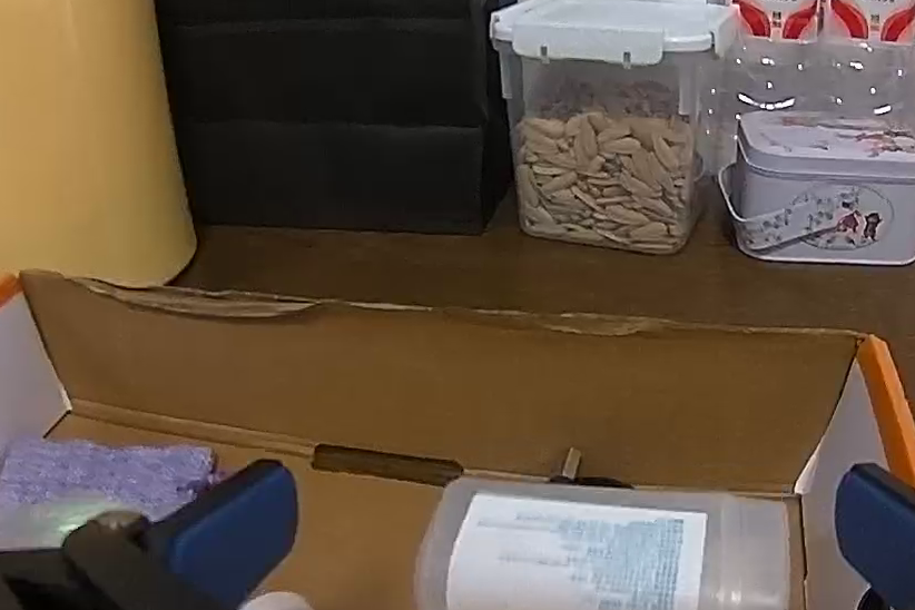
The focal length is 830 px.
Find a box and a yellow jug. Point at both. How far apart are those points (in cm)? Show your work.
Box: pixel (608, 79), depth: about 40.7 cm
Yellow jug: pixel (32, 29), depth: about 31.9 cm
Gap in the image plane: about 27.3 cm
Depth gap = 40.7 - 31.9 = 8.8 cm
Straight-line distance = sqrt(gap in the image plane^2 + depth gap^2) = sqrt(27.3^2 + 8.8^2) = 28.7 cm
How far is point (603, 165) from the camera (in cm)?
43.1
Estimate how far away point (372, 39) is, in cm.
43.4
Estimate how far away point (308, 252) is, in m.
0.463
